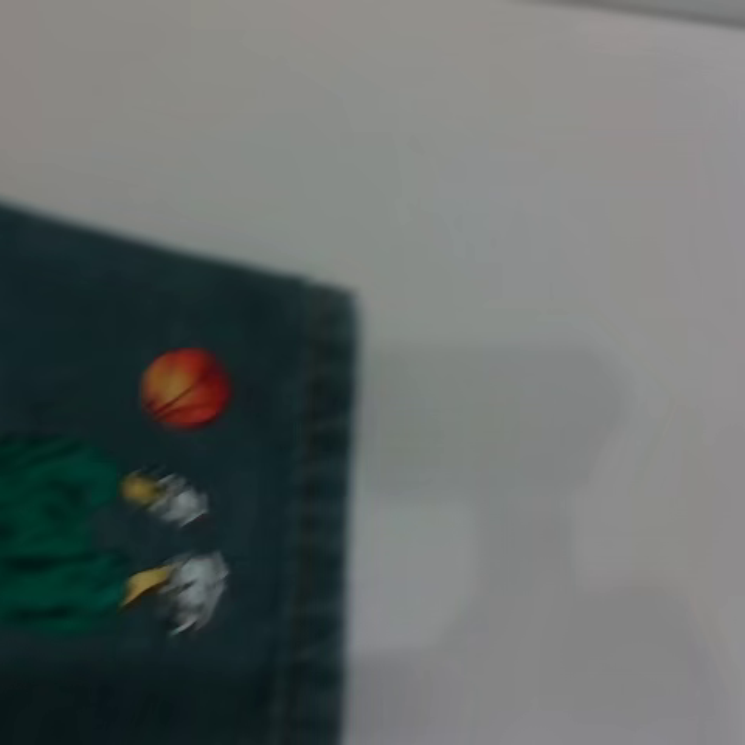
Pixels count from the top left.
Measured across, the orange ball comes to 0.029 m.
The depth of the orange ball is 0.314 m.
